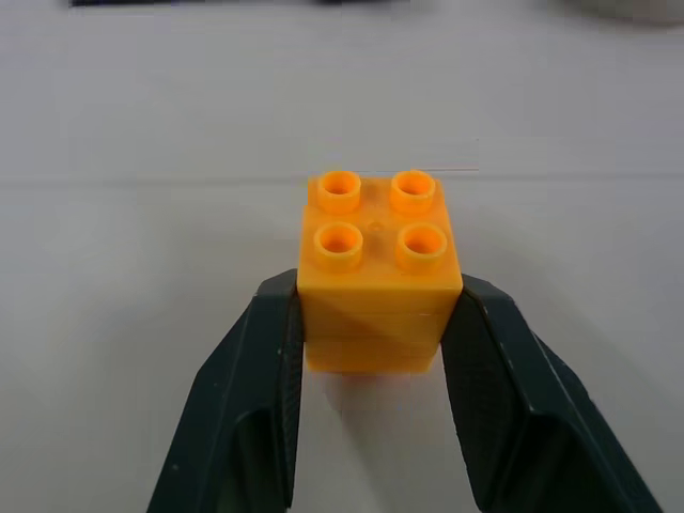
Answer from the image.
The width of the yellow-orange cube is 3.1 cm.
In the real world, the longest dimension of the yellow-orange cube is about 4.5 cm.
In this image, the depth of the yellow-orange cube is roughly 8.3 cm.
